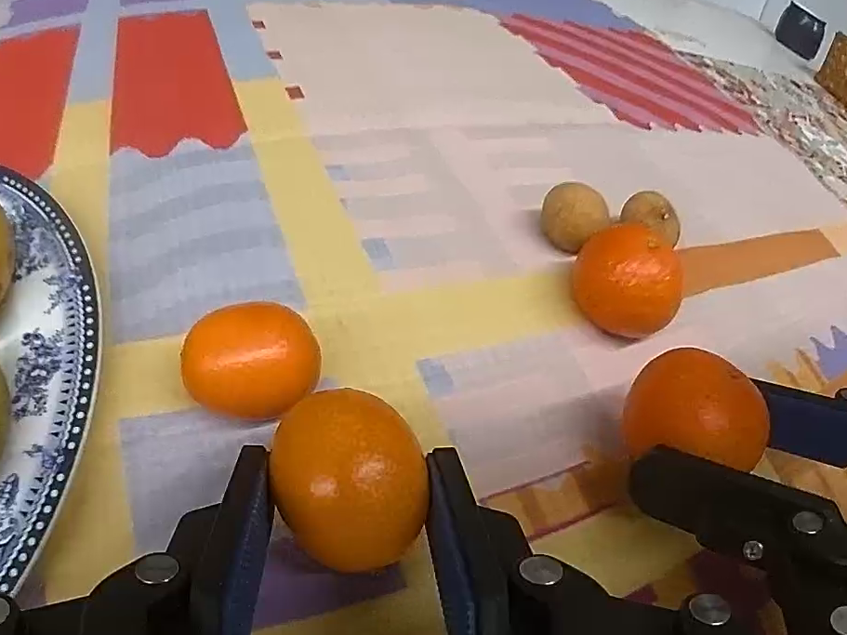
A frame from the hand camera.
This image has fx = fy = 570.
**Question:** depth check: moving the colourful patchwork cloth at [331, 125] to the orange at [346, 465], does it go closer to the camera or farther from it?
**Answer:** Closer

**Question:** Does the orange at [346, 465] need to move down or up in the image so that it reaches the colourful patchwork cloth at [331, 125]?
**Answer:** Up

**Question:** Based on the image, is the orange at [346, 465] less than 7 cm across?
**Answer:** Yes

